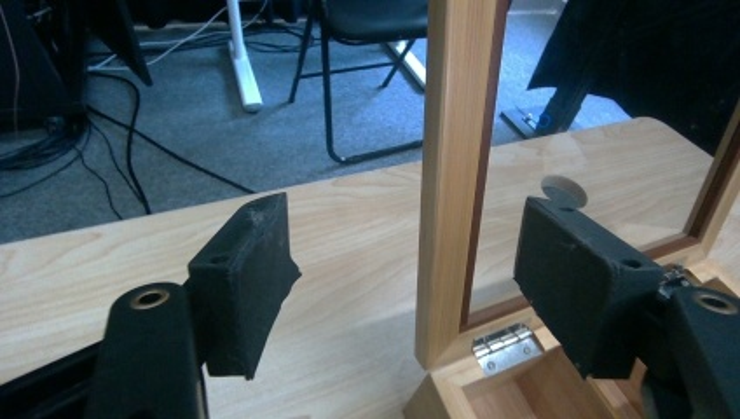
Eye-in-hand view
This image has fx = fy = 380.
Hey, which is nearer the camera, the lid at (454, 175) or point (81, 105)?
lid at (454, 175)
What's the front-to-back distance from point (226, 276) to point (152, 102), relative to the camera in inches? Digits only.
51
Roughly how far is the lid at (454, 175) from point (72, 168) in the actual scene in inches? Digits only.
53
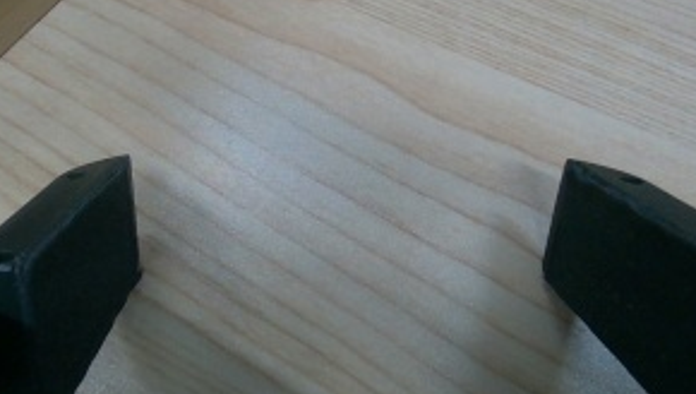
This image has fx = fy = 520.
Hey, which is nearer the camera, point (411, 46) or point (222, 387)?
point (222, 387)
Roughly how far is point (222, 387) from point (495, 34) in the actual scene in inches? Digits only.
4
